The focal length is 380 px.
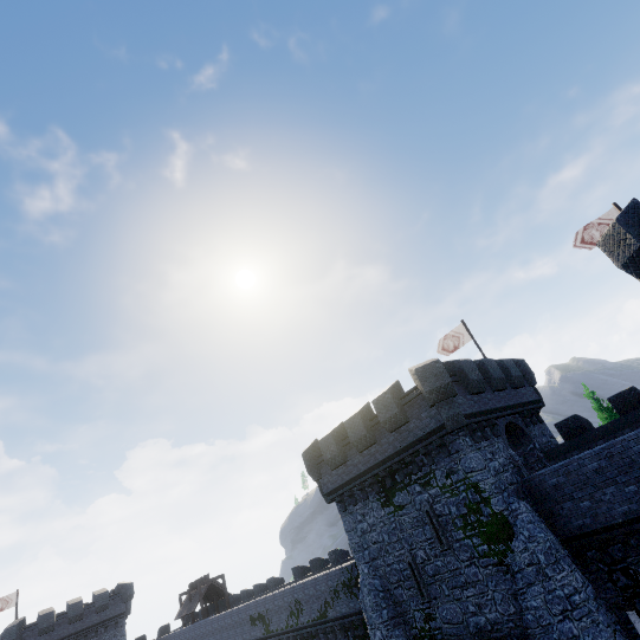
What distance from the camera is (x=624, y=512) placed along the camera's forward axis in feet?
47.2

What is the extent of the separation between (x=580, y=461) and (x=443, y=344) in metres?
12.9

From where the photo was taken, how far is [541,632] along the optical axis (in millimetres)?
13721

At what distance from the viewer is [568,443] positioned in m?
19.0

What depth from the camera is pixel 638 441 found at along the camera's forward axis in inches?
557

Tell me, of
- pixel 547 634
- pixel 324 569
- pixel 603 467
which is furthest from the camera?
pixel 324 569

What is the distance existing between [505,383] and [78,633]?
2079 inches

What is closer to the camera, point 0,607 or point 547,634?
point 547,634

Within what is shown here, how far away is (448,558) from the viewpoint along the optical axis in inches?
668

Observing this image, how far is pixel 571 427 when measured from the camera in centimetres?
1950

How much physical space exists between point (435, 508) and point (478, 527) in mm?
2091

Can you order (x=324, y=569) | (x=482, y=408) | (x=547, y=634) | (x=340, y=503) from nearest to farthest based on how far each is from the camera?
(x=547, y=634)
(x=482, y=408)
(x=340, y=503)
(x=324, y=569)

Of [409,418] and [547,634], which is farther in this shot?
[409,418]

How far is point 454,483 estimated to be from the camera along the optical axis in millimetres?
16960

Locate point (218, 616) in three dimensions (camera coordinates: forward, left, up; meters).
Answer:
(37.53, 9.59, -28.44)

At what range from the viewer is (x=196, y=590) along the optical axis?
45163 mm

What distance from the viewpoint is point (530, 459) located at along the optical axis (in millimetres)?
20363

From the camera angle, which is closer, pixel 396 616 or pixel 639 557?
pixel 639 557

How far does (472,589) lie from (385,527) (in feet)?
16.1

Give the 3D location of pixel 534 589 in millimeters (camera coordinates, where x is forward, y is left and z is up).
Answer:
(14090, -8100, -10174)

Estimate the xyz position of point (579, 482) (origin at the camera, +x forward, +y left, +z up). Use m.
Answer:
(15.59, -10.98, -6.87)

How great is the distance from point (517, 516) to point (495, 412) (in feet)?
16.7

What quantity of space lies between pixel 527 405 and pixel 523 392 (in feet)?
2.96
